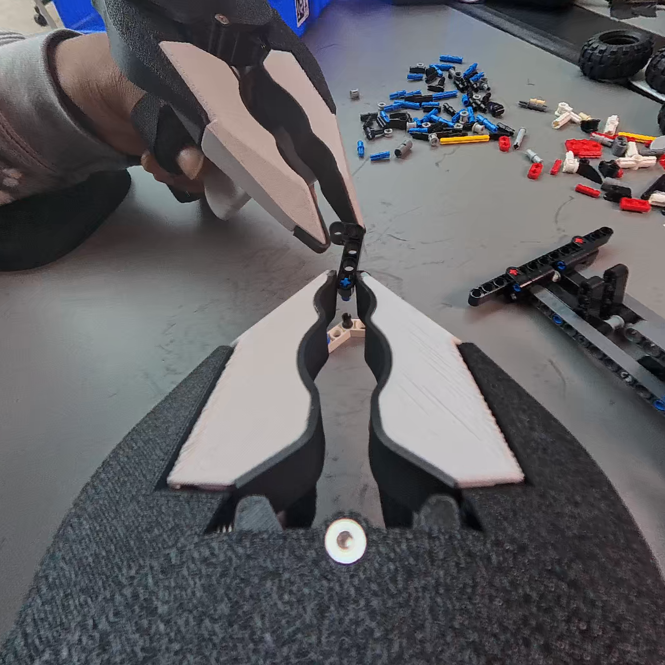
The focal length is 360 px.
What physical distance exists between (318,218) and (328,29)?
434 millimetres

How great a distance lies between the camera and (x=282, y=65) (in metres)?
0.168

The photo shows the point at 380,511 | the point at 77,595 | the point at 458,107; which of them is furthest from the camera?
the point at 458,107

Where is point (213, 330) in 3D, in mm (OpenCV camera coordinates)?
(-70, -3, 217)

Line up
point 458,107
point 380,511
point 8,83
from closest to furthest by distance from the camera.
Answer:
point 380,511 < point 8,83 < point 458,107

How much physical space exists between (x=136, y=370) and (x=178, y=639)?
187 mm

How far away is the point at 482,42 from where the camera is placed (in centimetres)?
37.0

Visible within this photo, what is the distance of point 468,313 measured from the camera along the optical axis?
20.3 centimetres

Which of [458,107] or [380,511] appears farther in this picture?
[458,107]

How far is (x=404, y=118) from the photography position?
0.979 feet

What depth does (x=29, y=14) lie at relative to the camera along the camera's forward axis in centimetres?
261.0

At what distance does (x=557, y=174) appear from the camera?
253mm

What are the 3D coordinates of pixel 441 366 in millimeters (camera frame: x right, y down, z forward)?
(27, 8, 88)

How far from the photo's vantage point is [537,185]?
24.9cm

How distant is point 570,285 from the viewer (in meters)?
0.196

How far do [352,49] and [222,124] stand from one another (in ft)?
1.183

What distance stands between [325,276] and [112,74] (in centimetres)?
15.3

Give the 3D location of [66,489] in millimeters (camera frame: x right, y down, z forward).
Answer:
(-124, 73, 180)

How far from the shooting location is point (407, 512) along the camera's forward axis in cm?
15.6

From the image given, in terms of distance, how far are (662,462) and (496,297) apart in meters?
0.105

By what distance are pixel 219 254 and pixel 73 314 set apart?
0.096 meters

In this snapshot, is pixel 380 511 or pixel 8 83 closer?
pixel 380 511

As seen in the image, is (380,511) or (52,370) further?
(52,370)
